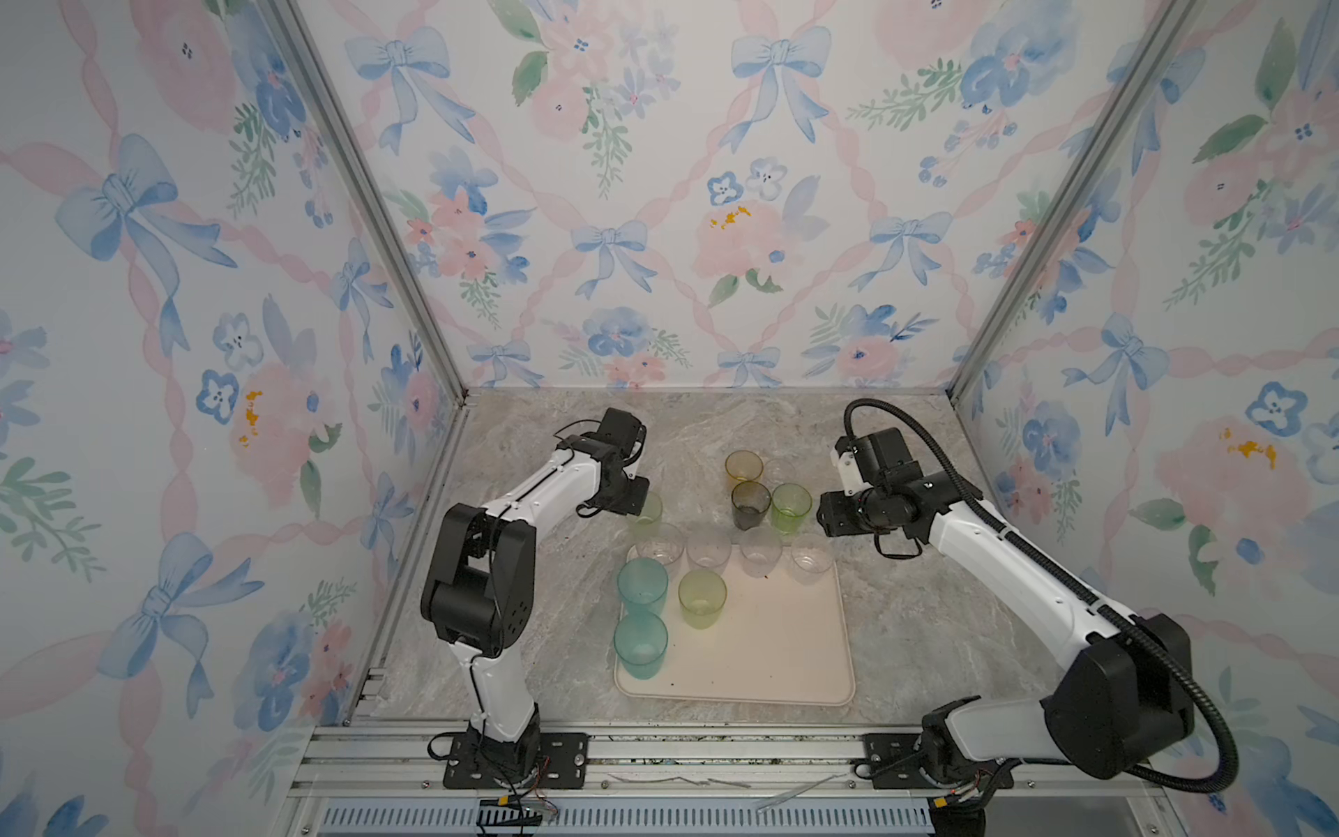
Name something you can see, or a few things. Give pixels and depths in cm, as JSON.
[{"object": "yellow amber glass", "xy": [743, 465], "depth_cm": 102.5}, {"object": "tall frosted clear cup", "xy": [709, 545], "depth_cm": 93.6}, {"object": "dark smoky glass", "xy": [751, 499], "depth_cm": 100.8}, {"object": "short frosted clear cup", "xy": [761, 550], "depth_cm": 97.1}, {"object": "small clear glass", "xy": [810, 555], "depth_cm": 94.7}, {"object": "bright green glass", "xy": [787, 503], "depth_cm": 104.4}]
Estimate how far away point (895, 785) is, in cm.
73.3
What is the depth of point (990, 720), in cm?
58.5
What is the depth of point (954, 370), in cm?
125.5
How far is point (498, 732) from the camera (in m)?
0.622
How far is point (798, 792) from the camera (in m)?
0.735
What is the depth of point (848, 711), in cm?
80.5
